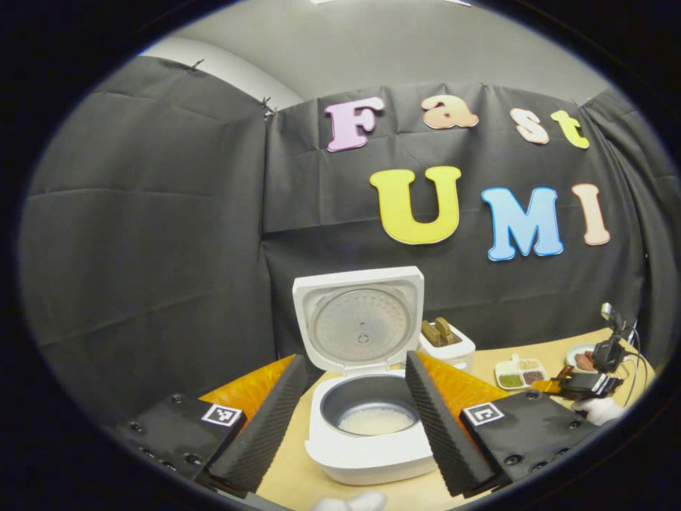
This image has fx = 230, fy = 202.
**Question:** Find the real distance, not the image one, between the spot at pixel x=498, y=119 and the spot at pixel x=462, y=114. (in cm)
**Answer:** 18

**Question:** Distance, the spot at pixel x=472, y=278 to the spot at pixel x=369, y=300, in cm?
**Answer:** 56

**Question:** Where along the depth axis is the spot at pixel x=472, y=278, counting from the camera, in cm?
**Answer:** 78

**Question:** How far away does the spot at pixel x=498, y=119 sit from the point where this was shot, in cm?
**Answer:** 66

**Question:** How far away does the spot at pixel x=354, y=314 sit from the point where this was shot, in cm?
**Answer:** 45

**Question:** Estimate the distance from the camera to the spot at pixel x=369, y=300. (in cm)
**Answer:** 44

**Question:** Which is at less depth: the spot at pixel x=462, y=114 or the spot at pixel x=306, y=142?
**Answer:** spot at pixel x=462, y=114

